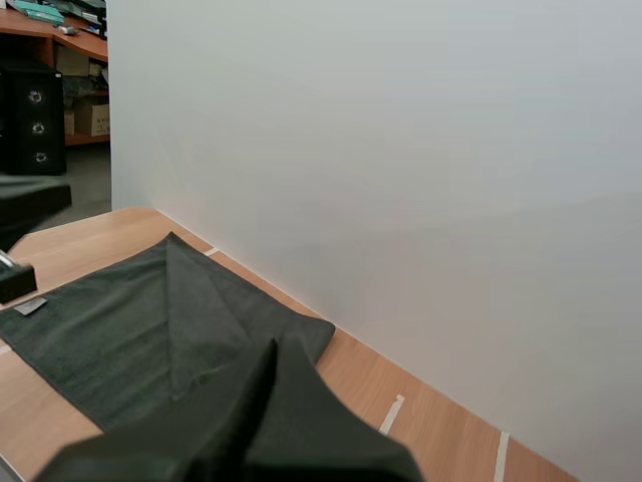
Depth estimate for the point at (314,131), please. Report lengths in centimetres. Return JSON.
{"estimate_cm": 59.7}
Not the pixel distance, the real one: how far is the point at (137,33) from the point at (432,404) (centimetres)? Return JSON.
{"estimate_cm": 82.9}
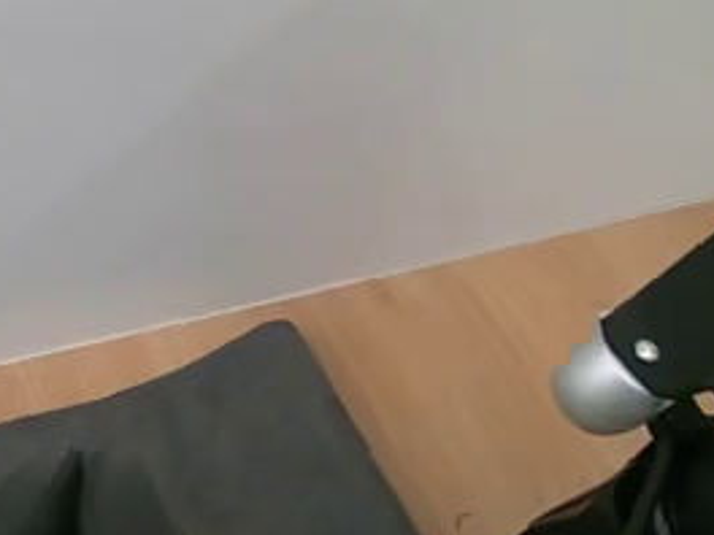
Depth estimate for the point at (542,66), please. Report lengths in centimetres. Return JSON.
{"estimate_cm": 51.7}
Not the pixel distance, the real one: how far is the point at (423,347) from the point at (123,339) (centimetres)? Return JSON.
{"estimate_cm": 15.8}
